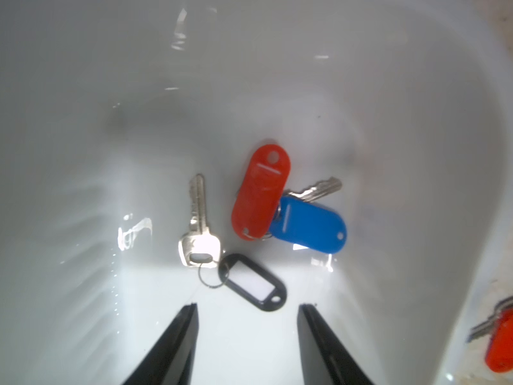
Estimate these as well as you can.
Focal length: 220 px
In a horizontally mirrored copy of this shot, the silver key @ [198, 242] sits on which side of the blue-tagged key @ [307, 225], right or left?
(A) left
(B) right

B

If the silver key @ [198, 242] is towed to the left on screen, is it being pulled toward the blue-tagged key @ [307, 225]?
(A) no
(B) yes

A

